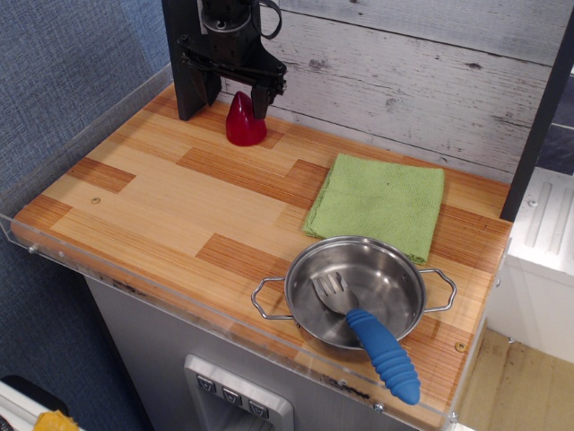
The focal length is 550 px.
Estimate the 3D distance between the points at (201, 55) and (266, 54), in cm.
5.8
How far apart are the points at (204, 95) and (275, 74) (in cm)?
8.9
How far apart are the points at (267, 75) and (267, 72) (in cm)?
1.2
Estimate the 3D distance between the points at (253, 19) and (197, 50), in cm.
5.8
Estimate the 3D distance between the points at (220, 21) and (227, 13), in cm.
1.2
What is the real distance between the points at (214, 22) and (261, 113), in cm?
10.3
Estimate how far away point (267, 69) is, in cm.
47.1
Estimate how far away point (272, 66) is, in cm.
47.2
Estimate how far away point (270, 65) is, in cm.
47.3
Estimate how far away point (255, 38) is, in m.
0.481
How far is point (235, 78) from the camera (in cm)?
49.8
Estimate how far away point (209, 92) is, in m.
0.526
